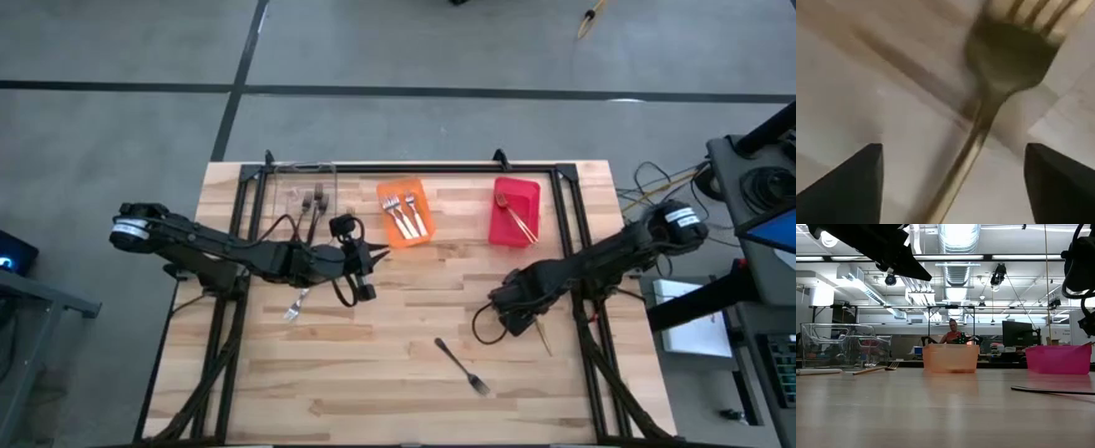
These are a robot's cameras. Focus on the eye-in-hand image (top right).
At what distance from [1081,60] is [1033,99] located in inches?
0.66

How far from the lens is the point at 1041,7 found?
0.096 m

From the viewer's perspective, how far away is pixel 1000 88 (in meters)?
0.106

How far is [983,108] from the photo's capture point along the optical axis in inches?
4.30

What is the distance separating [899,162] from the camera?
115 millimetres

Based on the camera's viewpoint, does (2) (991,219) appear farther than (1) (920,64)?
Yes

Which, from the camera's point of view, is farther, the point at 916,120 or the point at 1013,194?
the point at 1013,194

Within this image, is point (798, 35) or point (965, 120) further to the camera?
point (965, 120)

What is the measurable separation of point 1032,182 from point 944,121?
3.0 centimetres

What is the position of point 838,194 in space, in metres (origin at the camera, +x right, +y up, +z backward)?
(-0.020, -0.016, -0.072)

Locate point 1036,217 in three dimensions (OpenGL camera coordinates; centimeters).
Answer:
(2.4, -2.8, -10.4)

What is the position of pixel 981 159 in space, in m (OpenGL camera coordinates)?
(0.011, -0.014, -0.119)

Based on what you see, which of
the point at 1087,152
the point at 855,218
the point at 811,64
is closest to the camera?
the point at 855,218

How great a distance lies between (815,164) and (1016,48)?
6.6cm

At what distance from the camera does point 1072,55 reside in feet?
0.344

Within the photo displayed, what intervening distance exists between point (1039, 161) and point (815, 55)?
64 millimetres

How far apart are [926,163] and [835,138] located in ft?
0.093

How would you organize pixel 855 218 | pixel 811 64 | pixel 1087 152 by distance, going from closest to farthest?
pixel 855 218 < pixel 811 64 < pixel 1087 152

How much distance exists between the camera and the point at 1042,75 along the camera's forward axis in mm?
105

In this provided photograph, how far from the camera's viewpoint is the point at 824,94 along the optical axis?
10.0 cm

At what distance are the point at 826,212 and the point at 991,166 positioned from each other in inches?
2.59

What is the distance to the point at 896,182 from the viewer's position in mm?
119

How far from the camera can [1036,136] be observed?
118mm
